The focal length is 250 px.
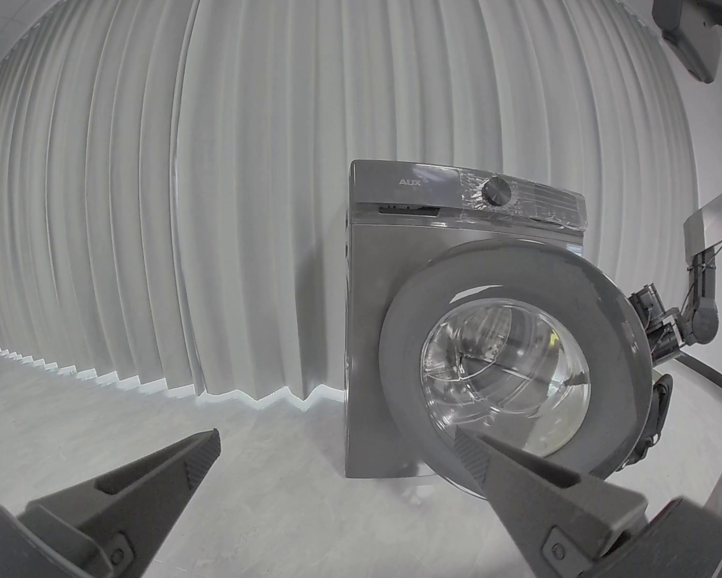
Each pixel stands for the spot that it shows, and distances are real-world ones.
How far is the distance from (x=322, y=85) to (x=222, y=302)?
95.5 centimetres

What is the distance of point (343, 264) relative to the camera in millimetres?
948

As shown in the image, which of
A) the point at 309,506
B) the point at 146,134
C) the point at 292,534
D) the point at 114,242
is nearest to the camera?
the point at 292,534

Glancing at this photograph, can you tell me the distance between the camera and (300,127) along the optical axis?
806mm

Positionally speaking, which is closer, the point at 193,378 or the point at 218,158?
the point at 218,158

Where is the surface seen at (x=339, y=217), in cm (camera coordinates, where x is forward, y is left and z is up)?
(92.1, 7.9, 27.0)

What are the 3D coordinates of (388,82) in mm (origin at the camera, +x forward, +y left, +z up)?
(812, -125, 792)

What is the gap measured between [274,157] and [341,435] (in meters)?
1.03

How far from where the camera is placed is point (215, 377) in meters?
0.95

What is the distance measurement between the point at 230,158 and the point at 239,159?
3.5 cm

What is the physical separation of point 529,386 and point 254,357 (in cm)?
95.5

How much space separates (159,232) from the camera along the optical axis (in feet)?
2.65

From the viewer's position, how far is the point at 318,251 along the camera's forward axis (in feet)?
3.12

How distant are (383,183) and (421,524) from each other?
2.714 ft

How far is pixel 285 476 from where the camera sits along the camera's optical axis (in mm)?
626

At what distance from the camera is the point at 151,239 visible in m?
0.80

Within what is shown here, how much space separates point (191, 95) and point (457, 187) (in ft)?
3.35

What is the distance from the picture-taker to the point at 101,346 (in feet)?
2.89

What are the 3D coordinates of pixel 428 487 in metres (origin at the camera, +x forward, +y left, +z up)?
(0.614, -0.220, -0.591)

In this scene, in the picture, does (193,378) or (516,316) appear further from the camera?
(193,378)

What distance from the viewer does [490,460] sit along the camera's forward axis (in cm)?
7.1

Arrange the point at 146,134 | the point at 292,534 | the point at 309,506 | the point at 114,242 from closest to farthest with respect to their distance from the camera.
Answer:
the point at 292,534 < the point at 309,506 < the point at 146,134 < the point at 114,242

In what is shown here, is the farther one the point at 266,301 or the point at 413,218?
the point at 266,301
